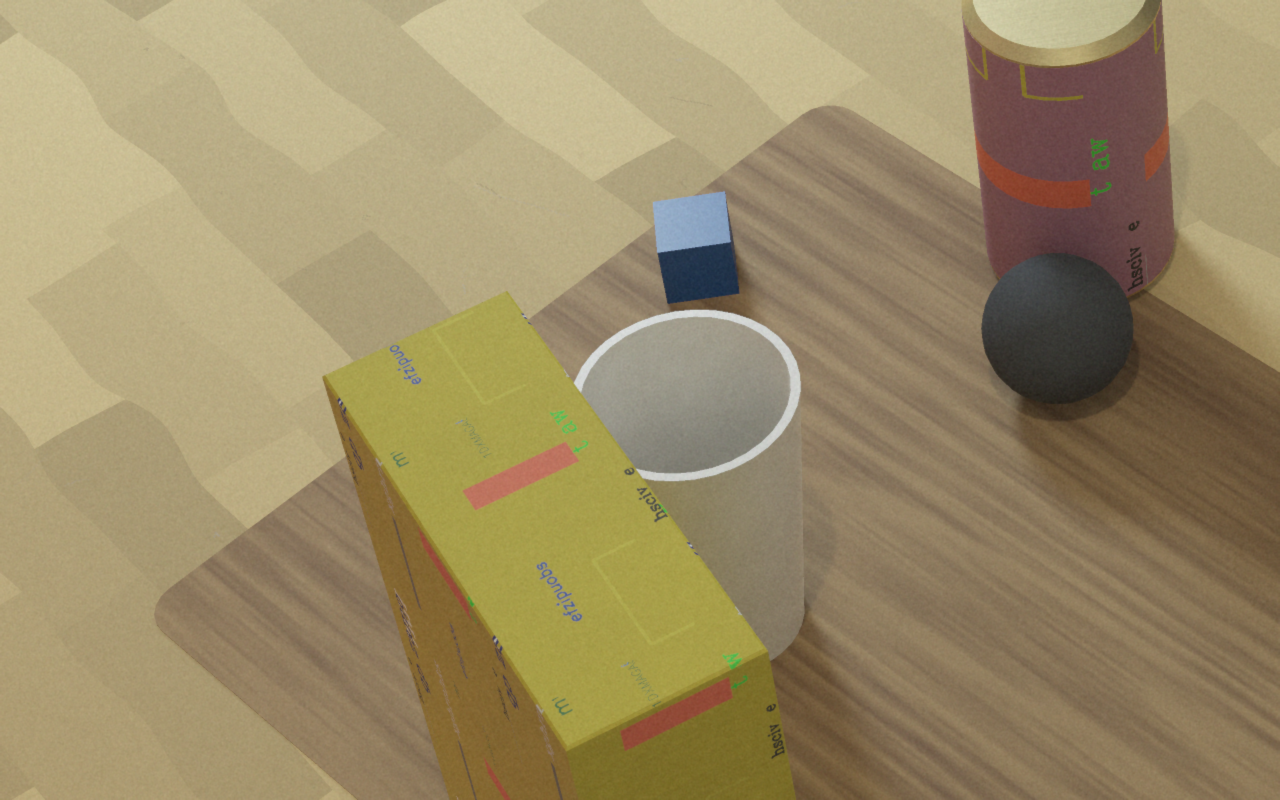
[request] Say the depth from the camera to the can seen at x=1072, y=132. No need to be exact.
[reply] 1.2m.
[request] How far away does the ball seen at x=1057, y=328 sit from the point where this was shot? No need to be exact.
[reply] 1.2m.
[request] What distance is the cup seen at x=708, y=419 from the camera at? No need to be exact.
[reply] 1.2m.
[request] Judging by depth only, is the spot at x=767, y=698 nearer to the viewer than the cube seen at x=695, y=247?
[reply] Yes.
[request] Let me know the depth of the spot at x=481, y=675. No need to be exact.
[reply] 1.0m.
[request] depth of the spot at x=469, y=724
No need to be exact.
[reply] 1.0m.
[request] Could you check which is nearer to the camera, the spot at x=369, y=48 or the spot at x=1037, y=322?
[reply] The spot at x=1037, y=322.
